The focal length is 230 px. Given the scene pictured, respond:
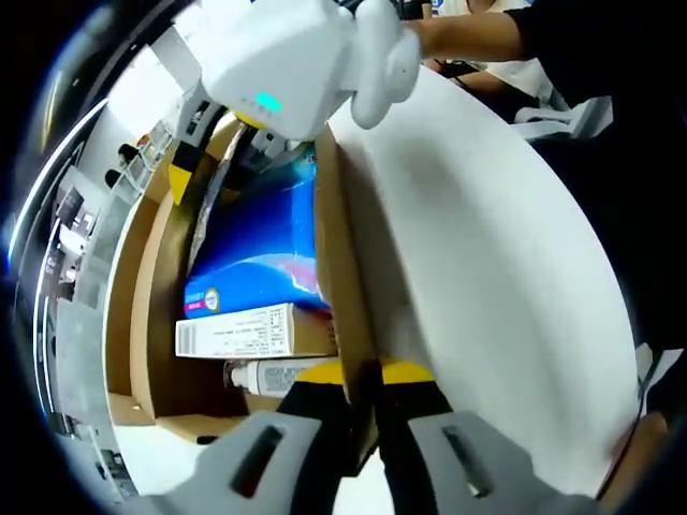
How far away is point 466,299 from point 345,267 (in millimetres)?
94

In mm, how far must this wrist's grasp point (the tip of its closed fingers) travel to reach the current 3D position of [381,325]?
44

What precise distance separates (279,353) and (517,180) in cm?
24.8

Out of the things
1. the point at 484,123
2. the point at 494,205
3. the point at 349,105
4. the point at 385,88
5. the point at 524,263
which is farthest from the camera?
the point at 349,105

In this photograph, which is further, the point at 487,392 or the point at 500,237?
the point at 500,237

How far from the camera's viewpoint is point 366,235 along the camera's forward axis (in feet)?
0.645

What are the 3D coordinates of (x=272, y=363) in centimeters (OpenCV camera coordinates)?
(-6.1, 7.3, 14.1)

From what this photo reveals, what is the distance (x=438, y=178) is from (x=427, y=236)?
66mm

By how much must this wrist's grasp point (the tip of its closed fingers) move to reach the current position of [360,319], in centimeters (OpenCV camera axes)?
(0.4, -1.6, 0.7)

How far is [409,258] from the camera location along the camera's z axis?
0.584 feet

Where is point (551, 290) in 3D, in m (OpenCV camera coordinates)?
(0.156, 0.024, 0.132)

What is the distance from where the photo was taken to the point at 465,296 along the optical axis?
0.154m

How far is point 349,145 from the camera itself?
253 millimetres

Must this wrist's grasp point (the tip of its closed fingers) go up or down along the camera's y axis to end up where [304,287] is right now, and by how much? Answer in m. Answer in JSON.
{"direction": "up", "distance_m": 0.035}

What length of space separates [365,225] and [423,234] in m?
0.052

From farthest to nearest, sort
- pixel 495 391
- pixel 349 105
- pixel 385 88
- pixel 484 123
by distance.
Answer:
pixel 349 105 → pixel 484 123 → pixel 495 391 → pixel 385 88

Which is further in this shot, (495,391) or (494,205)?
(494,205)

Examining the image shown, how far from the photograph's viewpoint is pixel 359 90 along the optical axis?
73mm

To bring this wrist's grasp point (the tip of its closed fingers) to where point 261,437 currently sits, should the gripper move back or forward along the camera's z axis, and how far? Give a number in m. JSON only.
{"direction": "back", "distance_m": 0.079}

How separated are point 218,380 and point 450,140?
344 millimetres

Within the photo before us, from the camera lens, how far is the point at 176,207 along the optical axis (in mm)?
168

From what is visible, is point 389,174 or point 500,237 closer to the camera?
point 500,237

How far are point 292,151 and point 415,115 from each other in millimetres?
184

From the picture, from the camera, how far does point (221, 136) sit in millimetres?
203

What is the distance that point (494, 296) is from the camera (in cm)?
14.7

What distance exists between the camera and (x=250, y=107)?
0.064m

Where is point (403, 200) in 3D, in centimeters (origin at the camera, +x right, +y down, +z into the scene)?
(4.2, -5.6, 20.1)
